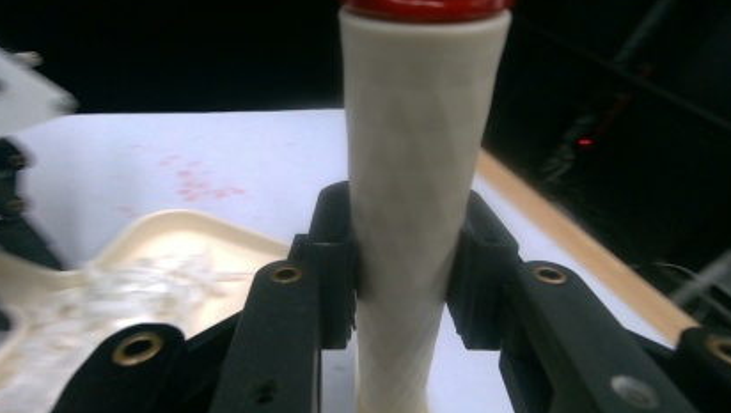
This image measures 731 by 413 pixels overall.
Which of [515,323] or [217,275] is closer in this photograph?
[515,323]

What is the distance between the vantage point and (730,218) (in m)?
1.25

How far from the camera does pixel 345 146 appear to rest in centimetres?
41.7

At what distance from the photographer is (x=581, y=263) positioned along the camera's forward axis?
1.333 feet

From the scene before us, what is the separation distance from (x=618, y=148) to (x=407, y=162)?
1917mm

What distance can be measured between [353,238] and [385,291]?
1.4cm

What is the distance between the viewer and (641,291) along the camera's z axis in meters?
0.40

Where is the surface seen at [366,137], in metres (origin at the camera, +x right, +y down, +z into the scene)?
(0.000, -0.012, 0.067)

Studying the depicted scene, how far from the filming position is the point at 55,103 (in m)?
0.15

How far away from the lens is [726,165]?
127.1cm

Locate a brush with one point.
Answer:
[416, 124]

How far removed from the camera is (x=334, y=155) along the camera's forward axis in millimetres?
396

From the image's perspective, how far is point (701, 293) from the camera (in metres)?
1.27

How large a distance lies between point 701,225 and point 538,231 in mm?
1354

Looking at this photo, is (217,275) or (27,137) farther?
(27,137)

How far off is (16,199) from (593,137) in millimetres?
1991

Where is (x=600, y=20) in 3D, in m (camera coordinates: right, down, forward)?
(0.839, -0.665, 1.361)

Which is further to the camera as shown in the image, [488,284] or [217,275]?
[217,275]
